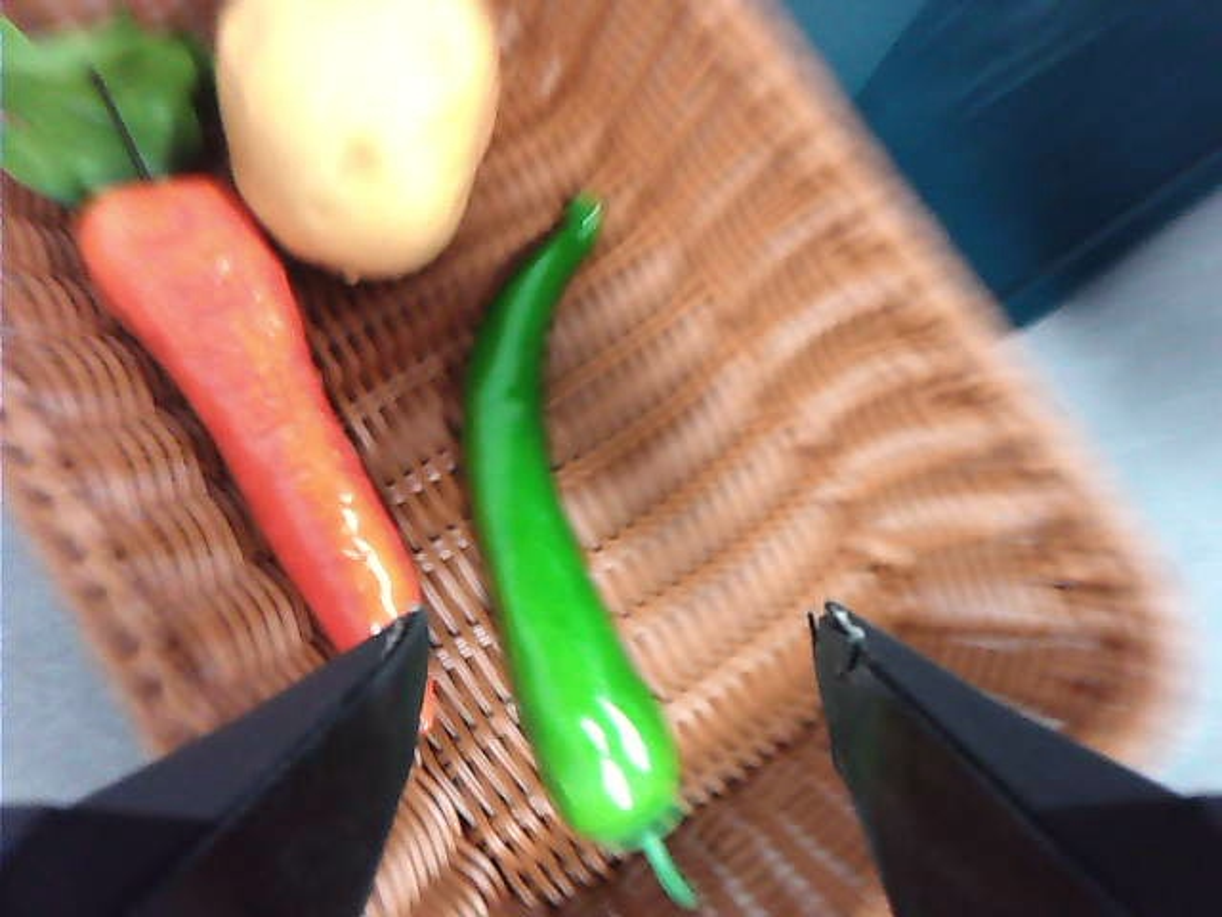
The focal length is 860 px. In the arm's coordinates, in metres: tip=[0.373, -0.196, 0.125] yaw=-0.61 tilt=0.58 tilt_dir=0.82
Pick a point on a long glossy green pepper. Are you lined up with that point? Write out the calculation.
Long glossy green pepper: pixel (554, 572)
Spot straight below the gripper: (599, 638)
Gap right in the picture ≈ -0.011 m
Gap up in the picture ≈ 0.016 m
Picture right, in the arm's axes = (cos(yaw), sin(yaw)) = (cos(-0.61), sin(-0.61)) = (0.820, -0.573)
Picture up, in the arm's axes = (-sin(yaw), cos(yaw)) = (0.573, 0.820)
Move = gap right × picture right + gap up × picture up = -0.011 × (0.820, -0.573) + 0.016 × (0.573, 0.820) = (0.000, 0.019) m
Target = tip + move = (0.373, -0.196) + (0.000, 0.019) = (0.373, -0.177) m
Distance to move = √(0.000² + 0.019²) = 0.019 m
Lined up (within 0.02 m)? 0.019 < 0.02, so yes
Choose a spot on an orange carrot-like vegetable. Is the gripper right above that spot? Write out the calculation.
Orange carrot-like vegetable: pixel (247, 383)
Spot straight below the gripper: (599, 638)
Gap right in the picture ≈ -0.080 m
Gap up in the picture ≈ 0.057 m
Picture right, in the arm's axes = (cos(yaw), sin(yaw)) = (cos(-0.61), sin(-0.61)) = (0.820, -0.573)
Picture up, in the arm's axes = (-sin(yaw), cos(yaw)) = (0.573, 0.820)
Move = gap right × picture right + gap up × picture up = -0.080 × (0.820, -0.573) + 0.057 × (0.573, 0.820) = (-0.033, 0.093) m
Target = tip + move = (0.373, -0.196) + (-0.033, 0.093) = (0.340, -0.103) m
Distance to move = √((-0.033)² + 0.093²) = 0.099 m
Lined up (within 0.02 m)? 0.099 ≥ 0.02, so no
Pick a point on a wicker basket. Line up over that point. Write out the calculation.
Wicker basket: pixel (858, 480)
Spot straight below the gripper: (599, 638)
Gap right in the picture ≈ 0.075 m
Gap up in the picture ≈ 0.044 m
Picture right, in the arm's axes = (cos(yaw), sin(yaw)) = (cos(-0.61), sin(-0.61)) = (0.820, -0.573)
Picture up, in the arm's axes = (-sin(yaw), cos(yaw)) = (0.573, 0.820)
Move = gap right × picture right + gap up × picture up = 0.075 × (0.820, -0.573) + 0.044 × (0.573, 0.820) = (0.087, -0.007) m
Target = tip + move = (0.373, -0.196) + (0.087, -0.007) = (0.460, -0.203) m
Distance to move = √(0.087² + (-0.007)²) = 0.087 m
Already lined up (within 0.02 m)? 0.087 ≥ 0.02, so no
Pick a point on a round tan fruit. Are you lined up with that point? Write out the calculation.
Round tan fruit: pixel (363, 125)
Spot straight below the gripper: (599, 638)
Gap right in the picture ≈ -0.054 m
Gap up in the picture ≈ 0.110 m
Picture right, in the arm's axes = (cos(yaw), sin(yaw)) = (cos(-0.61), sin(-0.61)) = (0.820, -0.573)
Picture up, in the arm's axes = (-sin(yaw), cos(yaw)) = (0.573, 0.820)
Move = gap right × picture right + gap up × picture up = -0.054 × (0.820, -0.573) + 0.110 × (0.573, 0.820) = (0.019, 0.121) m
Target = tip + move = (0.373, -0.196) + (0.019, 0.121) = (0.392, -0.075) m
Distance to move = √(0.019² + 0.121²) = 0.122 m
Lined up (within 0.02 m)? 0.122 ≥ 0.02, so no
